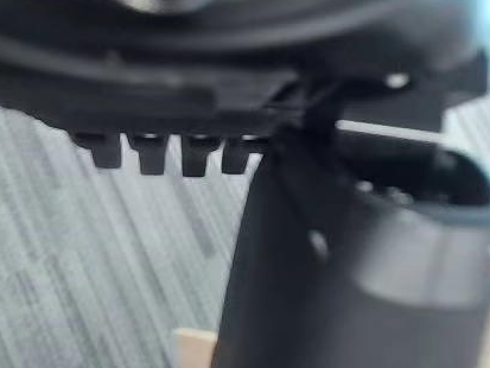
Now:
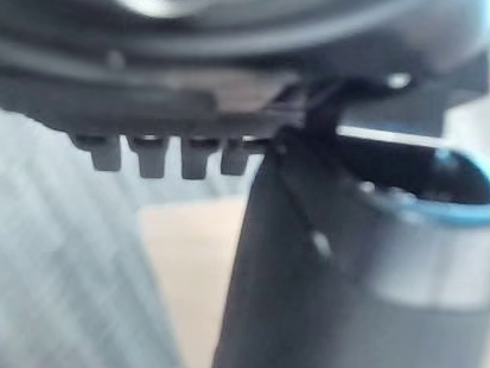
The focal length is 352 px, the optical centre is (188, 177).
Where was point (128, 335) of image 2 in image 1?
out of view
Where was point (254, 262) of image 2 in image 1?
on the gripper
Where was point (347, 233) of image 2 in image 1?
on the gripper
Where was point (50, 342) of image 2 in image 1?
out of view
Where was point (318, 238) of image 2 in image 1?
on the gripper
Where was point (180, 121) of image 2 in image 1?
on the gripper
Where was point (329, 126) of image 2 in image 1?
on the gripper
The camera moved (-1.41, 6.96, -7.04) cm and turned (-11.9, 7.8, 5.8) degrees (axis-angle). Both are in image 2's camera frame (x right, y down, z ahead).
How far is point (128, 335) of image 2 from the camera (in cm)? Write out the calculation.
Same point in image 1: out of view, so can't triangulate
Depth by eye ≈ 69.2 cm
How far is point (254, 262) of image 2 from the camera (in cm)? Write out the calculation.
Same point in image 1: it moves with the camera, so can't triangulate
Depth by eye ≈ 6.0 cm
